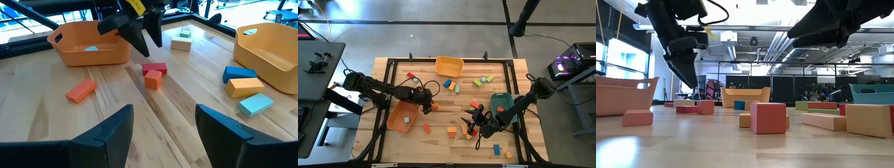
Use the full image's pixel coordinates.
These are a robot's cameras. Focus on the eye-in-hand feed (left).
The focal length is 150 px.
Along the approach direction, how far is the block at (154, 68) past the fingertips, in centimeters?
About 26.2 cm.

